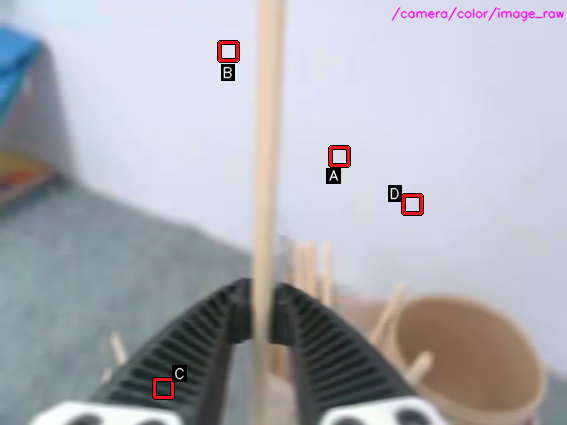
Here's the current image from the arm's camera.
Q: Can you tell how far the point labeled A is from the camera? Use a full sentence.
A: The camera sees the point labeled A at a depth of 0.402 m.
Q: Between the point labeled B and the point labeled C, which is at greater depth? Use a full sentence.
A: Looking at the point labeled B and the point labeled C, the one further back is the point labeled B.
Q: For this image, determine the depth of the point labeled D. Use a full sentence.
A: The point labeled D is at a depth of 0.402 m.
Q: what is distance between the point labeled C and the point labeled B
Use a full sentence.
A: The direct distance between the point labeled C and the point labeled B works out to 0.358 m.
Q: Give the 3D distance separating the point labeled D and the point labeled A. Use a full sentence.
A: Taking depth into account, the point labeled D and the point labeled A are 0.088 m apart.
